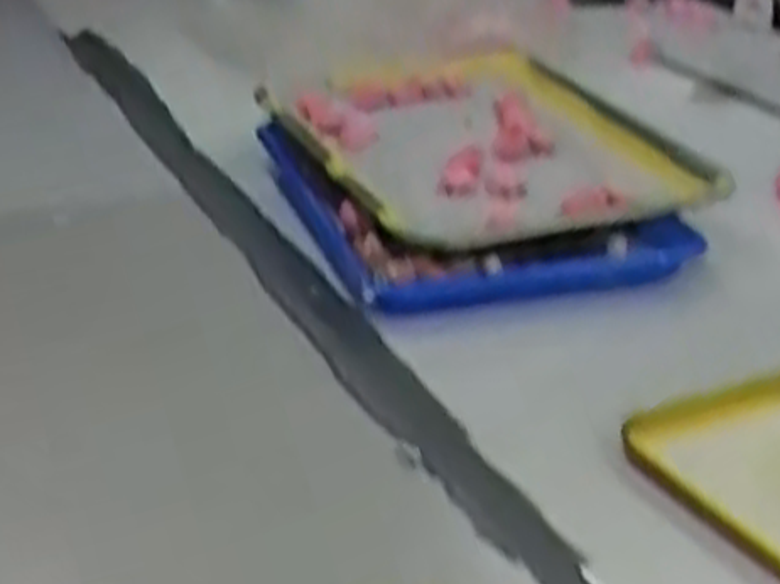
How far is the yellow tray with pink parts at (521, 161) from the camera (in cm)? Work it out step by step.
Edges: (257, 90), (729, 191)
Real span ≈ 36.9 cm
Apparent span = √((729 - 257)² + (191 - 90)²) = 483 px
Focal length ≈ 1280 px
Depth = focal length · real span / apparent span = 1280 · 36.9 / 483 = 97.8 cm
